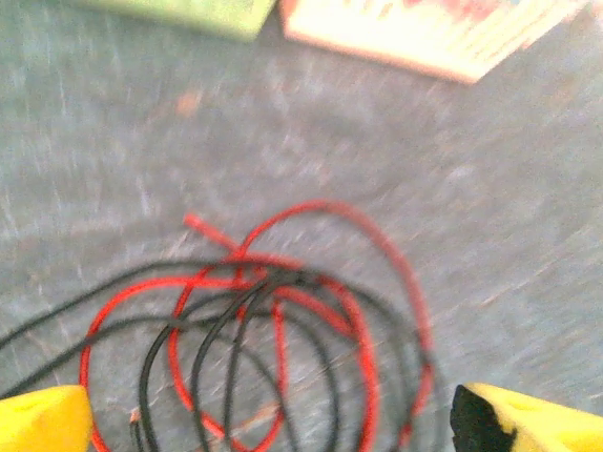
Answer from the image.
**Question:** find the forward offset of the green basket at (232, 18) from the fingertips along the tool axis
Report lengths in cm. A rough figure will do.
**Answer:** 22 cm

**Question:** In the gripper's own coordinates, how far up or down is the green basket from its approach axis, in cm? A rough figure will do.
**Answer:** up by 9 cm

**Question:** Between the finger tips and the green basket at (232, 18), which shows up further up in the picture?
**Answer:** the green basket at (232, 18)

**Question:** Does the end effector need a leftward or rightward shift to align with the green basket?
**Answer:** left

